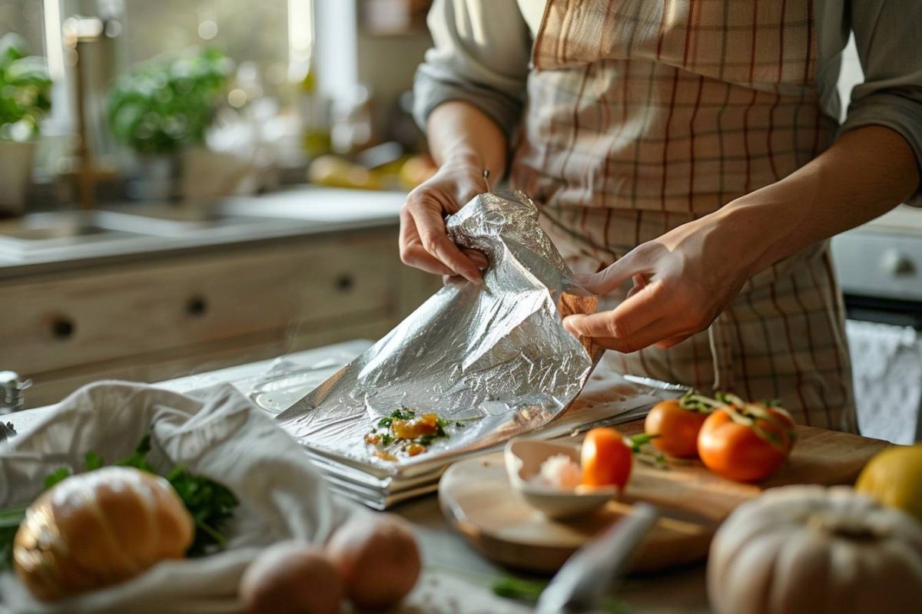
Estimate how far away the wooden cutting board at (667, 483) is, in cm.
77.5
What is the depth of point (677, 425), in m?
0.869
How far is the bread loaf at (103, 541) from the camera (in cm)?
62.4
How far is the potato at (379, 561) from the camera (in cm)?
63.2
